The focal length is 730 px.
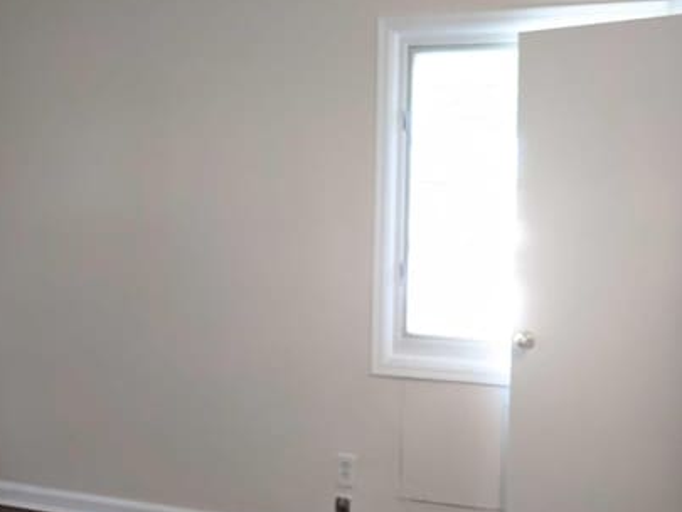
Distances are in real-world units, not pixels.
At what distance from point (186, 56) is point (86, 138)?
59 centimetres

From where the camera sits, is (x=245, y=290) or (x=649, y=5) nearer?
(x=649, y=5)

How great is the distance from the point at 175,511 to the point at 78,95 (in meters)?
1.84

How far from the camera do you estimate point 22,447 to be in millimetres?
3369

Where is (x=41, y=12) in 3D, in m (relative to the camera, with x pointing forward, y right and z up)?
(3.20, -1.32, 1.08)

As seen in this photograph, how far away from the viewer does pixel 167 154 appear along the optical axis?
3.07 metres

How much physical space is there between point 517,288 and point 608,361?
0.38m

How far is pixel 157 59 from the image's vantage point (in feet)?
10.0

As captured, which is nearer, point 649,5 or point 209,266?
point 649,5

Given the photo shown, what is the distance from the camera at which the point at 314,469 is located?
2974 mm

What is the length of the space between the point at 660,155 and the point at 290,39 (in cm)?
145

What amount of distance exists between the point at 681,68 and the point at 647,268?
2.12ft

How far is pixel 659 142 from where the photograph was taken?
92.7 inches

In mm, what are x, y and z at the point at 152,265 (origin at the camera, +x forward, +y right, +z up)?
(3135, -806, -38)

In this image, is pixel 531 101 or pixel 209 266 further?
pixel 209 266

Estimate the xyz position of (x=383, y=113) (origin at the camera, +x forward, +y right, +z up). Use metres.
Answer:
(2.80, 0.16, 0.55)

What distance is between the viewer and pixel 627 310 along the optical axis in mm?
2440

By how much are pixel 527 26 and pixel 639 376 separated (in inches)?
50.9

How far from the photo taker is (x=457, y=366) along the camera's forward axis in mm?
2802

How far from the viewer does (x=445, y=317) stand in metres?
2.86

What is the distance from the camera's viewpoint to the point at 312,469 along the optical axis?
2.97 meters
